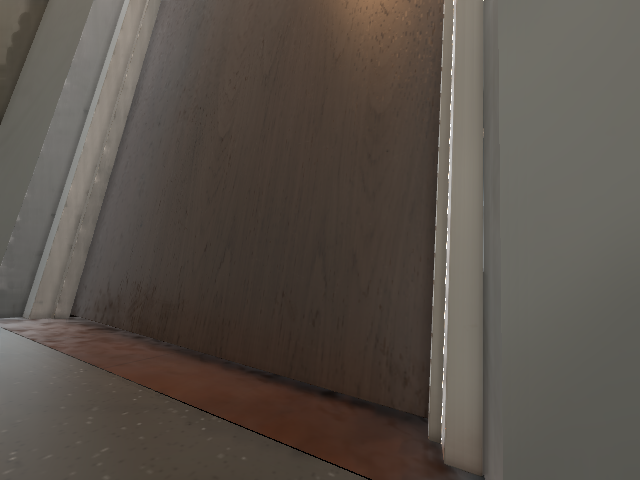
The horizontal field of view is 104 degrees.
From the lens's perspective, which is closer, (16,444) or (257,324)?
(16,444)

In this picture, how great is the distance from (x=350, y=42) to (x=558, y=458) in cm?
57.7

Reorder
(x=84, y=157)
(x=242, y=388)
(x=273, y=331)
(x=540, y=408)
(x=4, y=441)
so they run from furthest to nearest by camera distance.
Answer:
(x=84, y=157) → (x=273, y=331) → (x=242, y=388) → (x=4, y=441) → (x=540, y=408)

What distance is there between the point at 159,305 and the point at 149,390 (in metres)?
0.225

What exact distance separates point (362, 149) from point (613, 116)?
10.24 inches

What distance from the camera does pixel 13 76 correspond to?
0.710 meters

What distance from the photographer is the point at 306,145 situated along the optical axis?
43.4cm

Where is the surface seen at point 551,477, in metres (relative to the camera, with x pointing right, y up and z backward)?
(0.147, -0.151, -0.159)

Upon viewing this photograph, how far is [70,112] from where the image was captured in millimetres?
599

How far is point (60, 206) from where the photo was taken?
1.900ft

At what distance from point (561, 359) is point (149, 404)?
0.368 m

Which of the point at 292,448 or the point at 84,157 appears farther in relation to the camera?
the point at 84,157

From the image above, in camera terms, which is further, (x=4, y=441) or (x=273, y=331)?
(x=273, y=331)

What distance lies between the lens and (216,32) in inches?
23.87

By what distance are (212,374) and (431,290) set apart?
0.324 m

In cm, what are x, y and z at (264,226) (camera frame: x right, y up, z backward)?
(-9.5, 2.3, -43.0)

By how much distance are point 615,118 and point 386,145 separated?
232 mm

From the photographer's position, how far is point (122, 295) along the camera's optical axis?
1.737 ft

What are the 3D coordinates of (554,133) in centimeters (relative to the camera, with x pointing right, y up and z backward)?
(18.6, 8.5, -19.9)

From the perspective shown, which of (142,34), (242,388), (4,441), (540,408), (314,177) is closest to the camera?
(540,408)

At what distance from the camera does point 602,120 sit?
18.9 centimetres

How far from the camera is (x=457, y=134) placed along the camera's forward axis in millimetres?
280

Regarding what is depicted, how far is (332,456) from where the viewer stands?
0.709 feet
